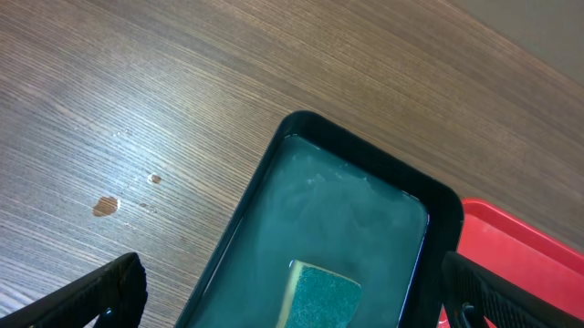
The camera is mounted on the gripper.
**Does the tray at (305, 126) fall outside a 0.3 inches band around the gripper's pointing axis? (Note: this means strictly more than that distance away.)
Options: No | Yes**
Yes

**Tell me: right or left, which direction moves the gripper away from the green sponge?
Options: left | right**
left

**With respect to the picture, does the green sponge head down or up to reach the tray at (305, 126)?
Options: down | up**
up

